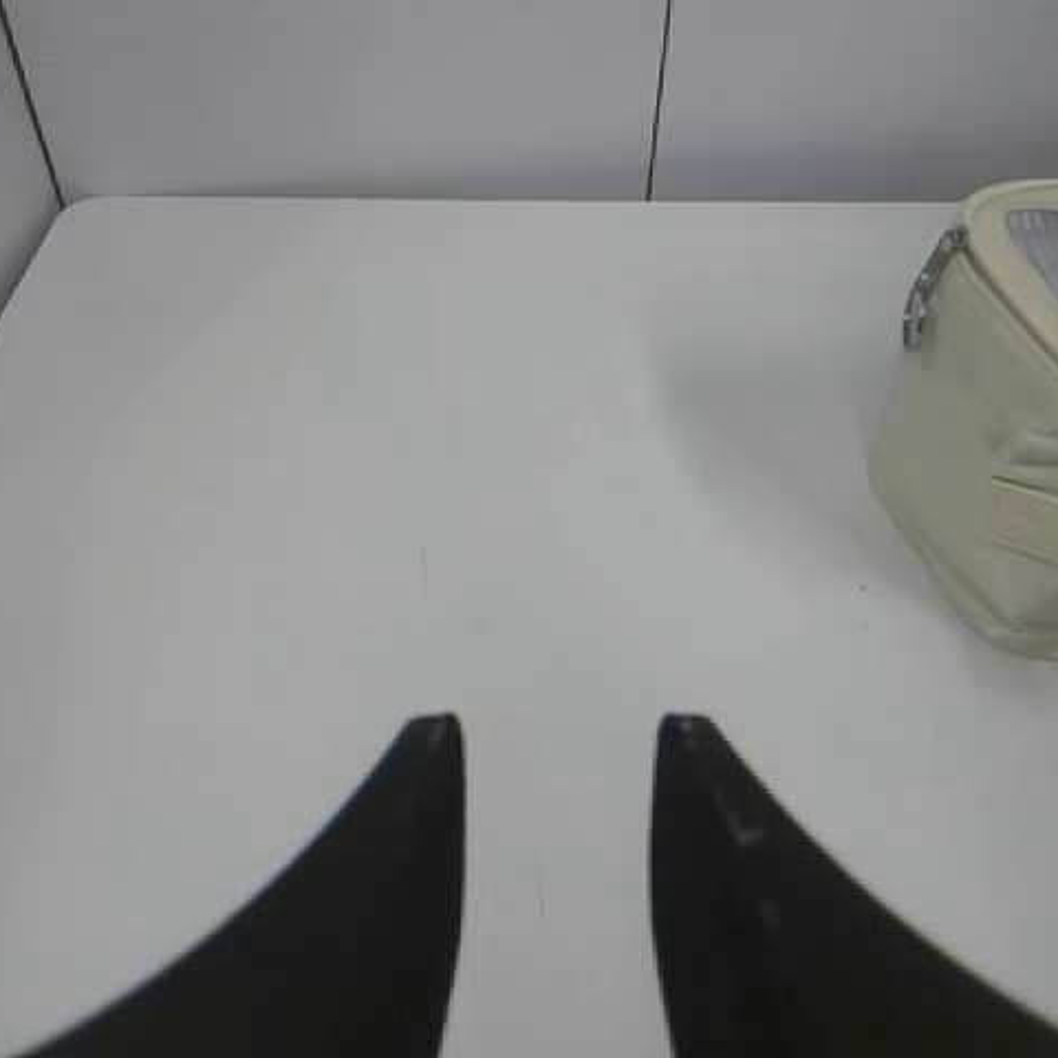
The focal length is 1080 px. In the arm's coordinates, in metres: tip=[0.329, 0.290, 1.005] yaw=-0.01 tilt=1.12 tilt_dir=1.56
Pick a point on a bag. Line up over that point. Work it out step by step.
Bag: at (1028, 477)
Spot straight below the gripper: below the image
Offset right in the image ≈ 0.180 m
Offset up in the image ≈ 0.227 m
Image right, in the arm's axes = (cos(yaw), sin(yaw)) = (cos(-0.01), sin(-0.01)) = (1.000, -0.010)
Image up, in the arm's axes = (-sin(yaw), cos(yaw)) = (0.010, 1.000)
Move = offset right * image right + offset up * image up = 0.180 * (1.000, -0.010) + 0.227 * (0.010, 1.000) = (0.182, 0.225) m
Goal = tip + move = (0.329, 0.290) + (0.182, 0.225) = (0.511, 0.515) m
Length of the move = sqrt(0.182^2 + 0.225^2) = 0.289 m
Already lined up (within 0.02 m)? 0.289 >= 0.02, so no
